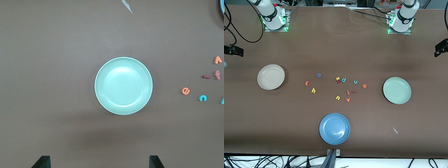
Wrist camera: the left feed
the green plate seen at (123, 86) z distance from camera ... 23.2 inches
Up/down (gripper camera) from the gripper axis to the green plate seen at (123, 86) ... Up
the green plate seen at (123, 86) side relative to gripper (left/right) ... Right
